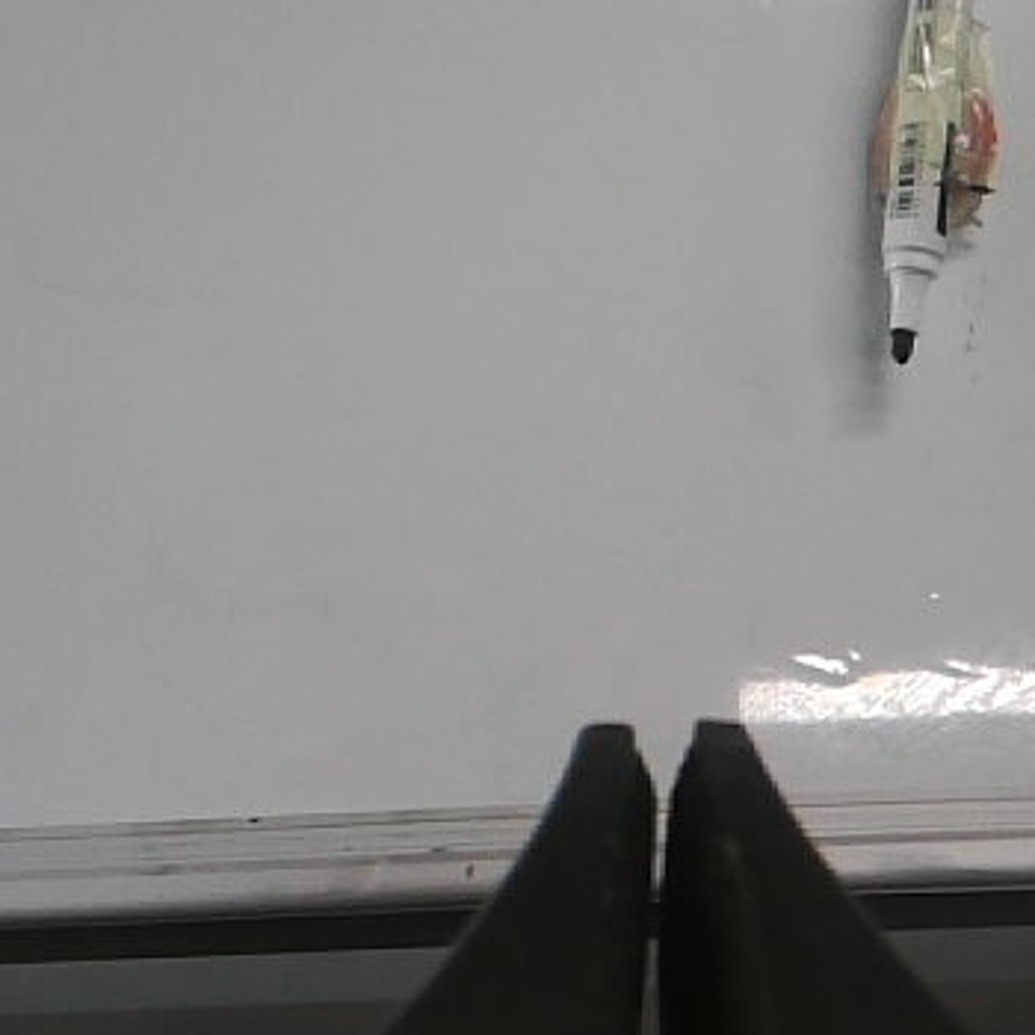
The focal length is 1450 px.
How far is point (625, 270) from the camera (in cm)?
35.8
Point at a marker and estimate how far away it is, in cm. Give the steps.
Position in the image: (938, 66)
Edge pixels: (893, 89), (985, 97)
Size in the image = sqrt((985 - 893)**2 + (97 - 89)**2) = 92 px
Real size ~ 2.2 cm
Distance = focal length * real size / size in the image = 1450 * 2.2 / 92 = 34.7 cm
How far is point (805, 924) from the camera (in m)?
0.084
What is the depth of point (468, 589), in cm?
33.6
